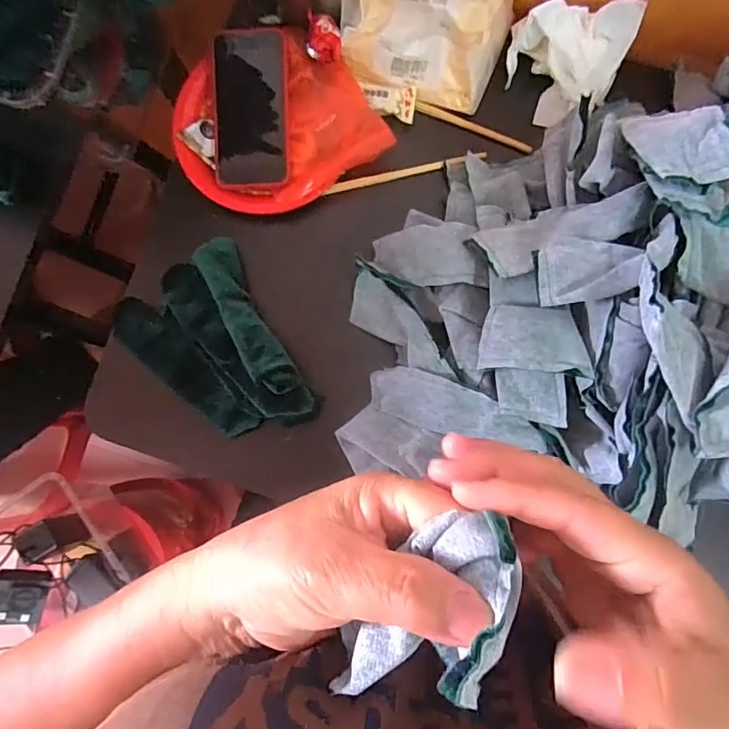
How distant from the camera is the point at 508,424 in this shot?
40.5 cm

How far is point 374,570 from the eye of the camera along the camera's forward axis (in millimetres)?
163

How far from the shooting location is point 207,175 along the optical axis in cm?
46.4

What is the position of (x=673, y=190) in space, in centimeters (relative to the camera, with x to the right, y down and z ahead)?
(19.9, -11.1, 32.2)

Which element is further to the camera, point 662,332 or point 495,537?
point 662,332

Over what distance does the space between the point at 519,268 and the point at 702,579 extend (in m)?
0.242

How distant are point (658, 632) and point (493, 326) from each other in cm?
24.2

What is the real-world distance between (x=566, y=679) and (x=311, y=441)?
33.7cm

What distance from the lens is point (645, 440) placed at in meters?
0.355

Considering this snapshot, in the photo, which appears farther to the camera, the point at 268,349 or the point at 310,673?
the point at 268,349

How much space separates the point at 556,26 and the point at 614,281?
253 mm

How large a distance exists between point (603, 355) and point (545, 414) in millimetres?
62

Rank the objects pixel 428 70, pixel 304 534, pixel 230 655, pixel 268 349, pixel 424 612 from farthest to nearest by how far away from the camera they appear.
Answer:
pixel 428 70, pixel 268 349, pixel 230 655, pixel 304 534, pixel 424 612

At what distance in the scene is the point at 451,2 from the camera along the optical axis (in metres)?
0.410

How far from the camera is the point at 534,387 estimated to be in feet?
1.250

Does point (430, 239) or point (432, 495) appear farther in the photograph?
point (430, 239)

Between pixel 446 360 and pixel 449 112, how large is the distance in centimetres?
24.4

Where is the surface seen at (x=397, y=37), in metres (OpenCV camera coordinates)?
(0.029, -0.278, 0.436)

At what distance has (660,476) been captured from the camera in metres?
0.364

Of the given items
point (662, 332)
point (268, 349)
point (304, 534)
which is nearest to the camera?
point (304, 534)

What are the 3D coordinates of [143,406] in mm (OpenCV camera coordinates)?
(-209, 41, 463)

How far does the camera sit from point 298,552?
174 millimetres

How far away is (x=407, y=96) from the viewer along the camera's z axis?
467 mm
